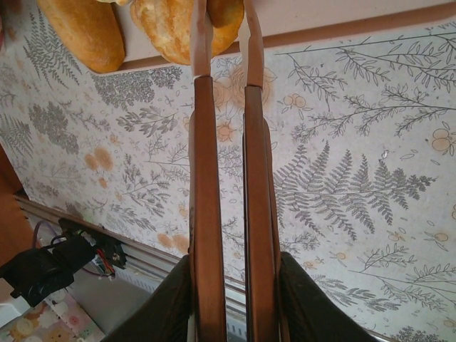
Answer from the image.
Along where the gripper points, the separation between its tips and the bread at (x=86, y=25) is 22 cm.
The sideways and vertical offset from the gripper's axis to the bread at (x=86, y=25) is 14 cm left and 8 cm up.
